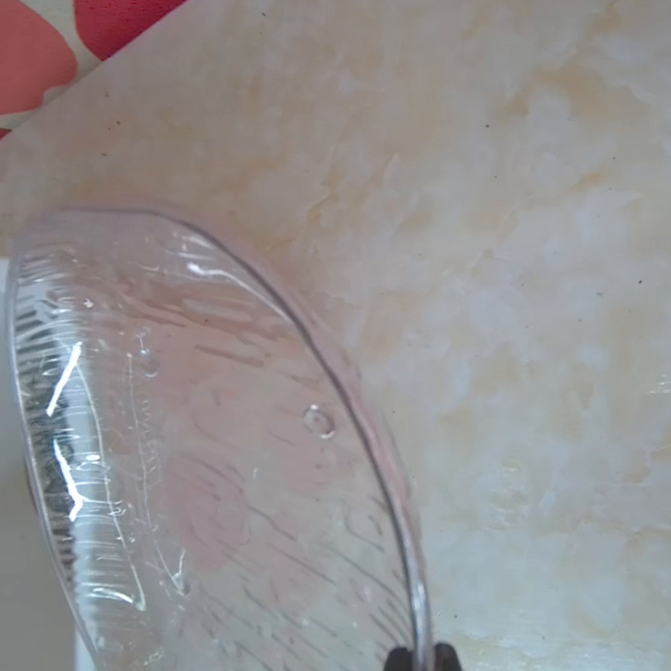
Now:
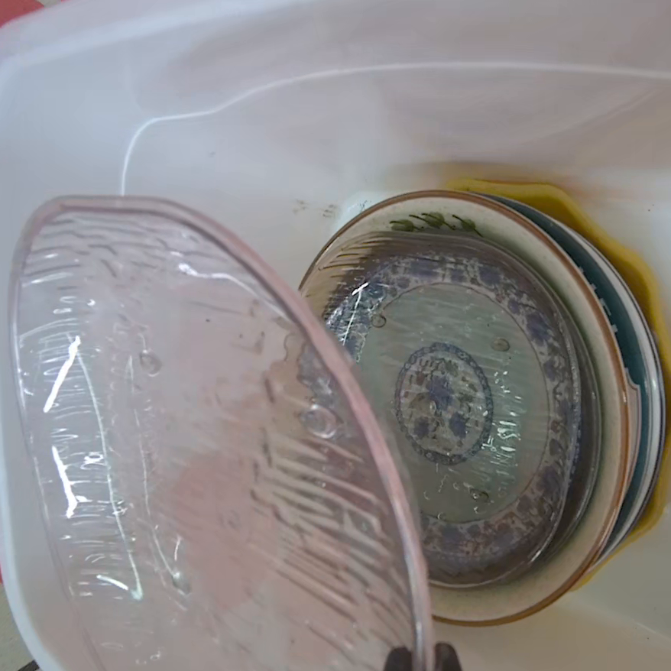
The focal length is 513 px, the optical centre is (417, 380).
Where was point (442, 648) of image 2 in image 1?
on the gripper
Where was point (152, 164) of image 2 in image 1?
out of view
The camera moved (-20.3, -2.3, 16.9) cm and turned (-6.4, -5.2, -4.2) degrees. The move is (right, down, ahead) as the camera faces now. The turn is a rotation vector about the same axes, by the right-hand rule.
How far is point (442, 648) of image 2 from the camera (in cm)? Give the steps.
Match in image 1: it moves with the camera, so can't triangulate
Depth ≈ 8.9 cm
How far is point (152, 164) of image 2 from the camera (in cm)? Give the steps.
Match in image 1: out of view, so can't triangulate
Depth ≈ 22.6 cm
